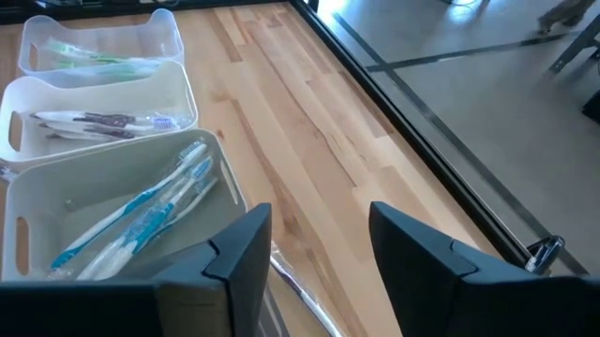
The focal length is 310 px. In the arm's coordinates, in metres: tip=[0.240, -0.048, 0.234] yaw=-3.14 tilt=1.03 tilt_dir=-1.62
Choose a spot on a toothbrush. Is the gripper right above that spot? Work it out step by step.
Toothbrush: at (190, 153)
Where the gripper would land: below the image
Offset right in the image ≈ -0.115 m
Offset up in the image ≈ 0.164 m
Image right, in the arm's axes = (cos(yaw), sin(yaw)) = (cos(-3.14), sin(-3.14)) = (-1.000, -0.002)
Image up, in the arm's axes = (-sin(yaw), cos(yaw)) = (0.002, -1.000)
Move = offset right · image right + offset up · image up = -0.115 · (-1.000, -0.002) + 0.164 · (0.002, -1.000) = (0.115, -0.164) m
Goal = tip + move = (0.240, -0.048) + (0.115, -0.164) = (0.355, -0.212) m
Distance to move = √(0.115² + (-0.164)²) = 0.200 m
Lined up (within 0.02 m)? 0.200 ≥ 0.02, so no
